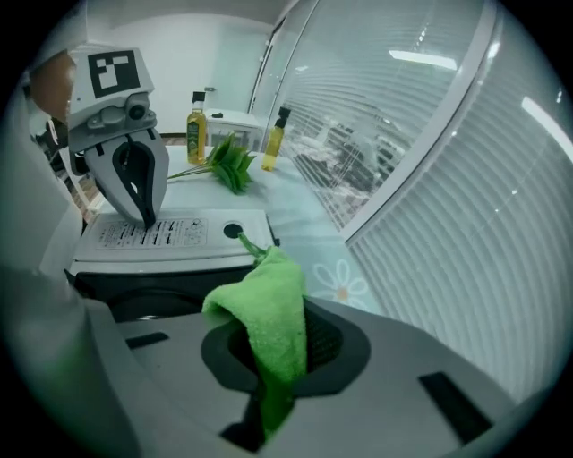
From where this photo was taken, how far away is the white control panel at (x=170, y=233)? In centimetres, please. 11.9cm
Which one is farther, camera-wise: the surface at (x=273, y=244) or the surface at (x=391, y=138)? the surface at (x=391, y=138)
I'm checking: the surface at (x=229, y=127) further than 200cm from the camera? no
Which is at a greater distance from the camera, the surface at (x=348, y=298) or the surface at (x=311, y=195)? the surface at (x=311, y=195)
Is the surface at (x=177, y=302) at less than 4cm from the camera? no
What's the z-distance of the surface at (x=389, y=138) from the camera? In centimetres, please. 23.1cm
